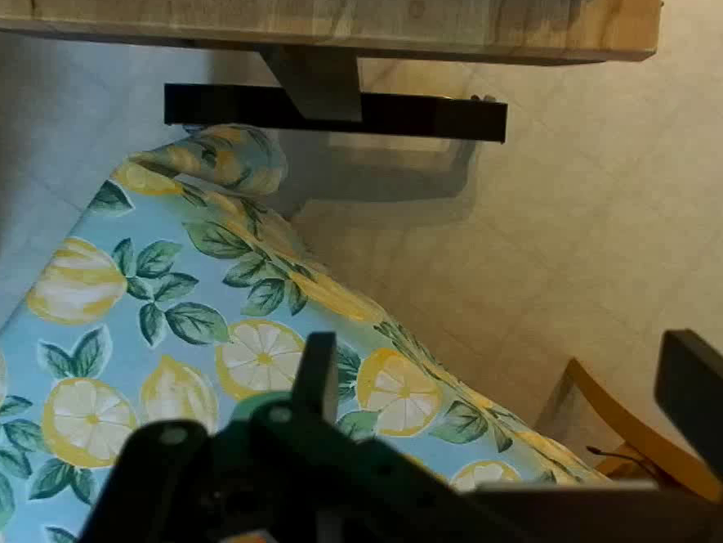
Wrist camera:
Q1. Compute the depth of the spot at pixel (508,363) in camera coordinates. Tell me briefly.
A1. Looks like 1.23 meters.

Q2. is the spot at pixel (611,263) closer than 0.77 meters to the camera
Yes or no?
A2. no

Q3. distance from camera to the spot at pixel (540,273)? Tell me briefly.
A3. Around 1.21 meters.

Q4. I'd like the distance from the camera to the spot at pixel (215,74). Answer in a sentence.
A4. I'd say 1.16 meters.

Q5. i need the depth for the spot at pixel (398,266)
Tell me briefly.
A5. Approximately 1.21 meters.

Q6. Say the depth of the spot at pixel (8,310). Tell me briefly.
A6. Maybe 1.21 meters.

